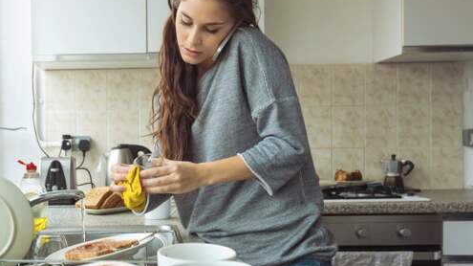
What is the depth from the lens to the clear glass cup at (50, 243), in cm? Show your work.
Opposite edges: (33, 245), (67, 245)
Real size parallel to the image plane ≈ 6.5 cm
Apparent size = 67 - 33 = 34 px
Focal length ≈ 560 px
Distance from the camera = focal length × real size / apparent size = 560 × 6.5 / 34 = 107.1 cm
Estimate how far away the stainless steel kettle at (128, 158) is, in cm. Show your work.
Opposite edges: (105, 183), (150, 151)
Real size parallel to the image plane ≈ 22.8 cm
Apparent size = √((150 - 105)² + (183 - 151)²) = 55 px
Distance from the camera = focal length × real size / apparent size = 560 × 22.8 / 55 = 232.1 cm
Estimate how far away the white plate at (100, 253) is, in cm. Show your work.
Opposite edges: (44, 258), (151, 240)
Real size parallel to the image plane ≈ 19.6 cm
Apparent size = √((151 - 44)² + (258 - 240)²) = 109 px
Distance from the camera = focal length × real size / apparent size = 560 × 19.6 / 109 = 100.7 cm
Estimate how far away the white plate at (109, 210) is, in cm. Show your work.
Opposite edges: (85, 212), (128, 210)
Real size parallel to the image plane ≈ 14.1 cm
Apparent size = √((128 - 85)² + (212 - 210)²) = 43 px
Distance from the camera = focal length × real size / apparent size = 560 × 14.1 / 43 = 183.6 cm
